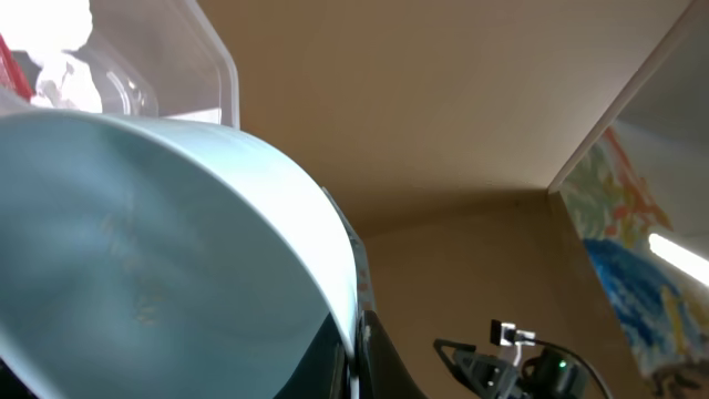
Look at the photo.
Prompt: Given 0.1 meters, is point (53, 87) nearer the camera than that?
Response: No.

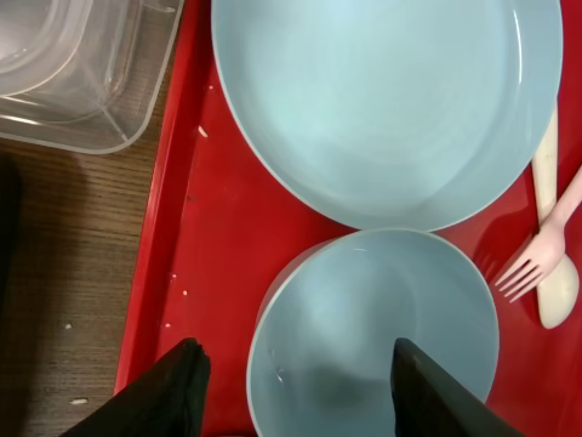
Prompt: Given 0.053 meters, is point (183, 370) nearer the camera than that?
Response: No.

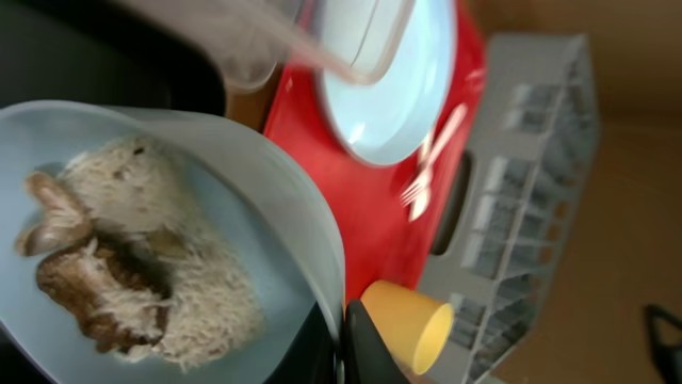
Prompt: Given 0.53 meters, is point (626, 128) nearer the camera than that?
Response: No.

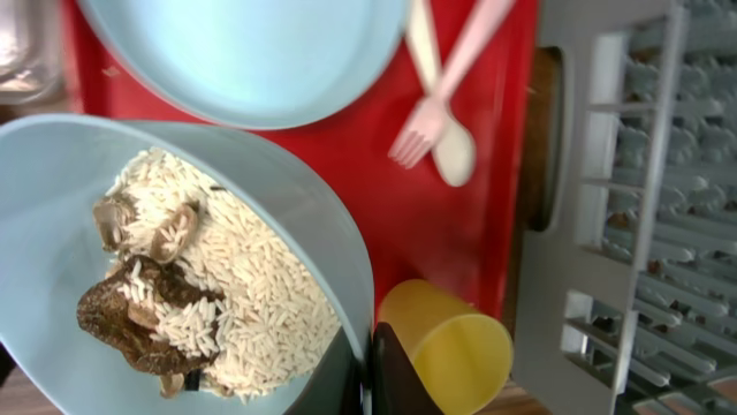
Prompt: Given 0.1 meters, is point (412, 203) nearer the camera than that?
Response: No.

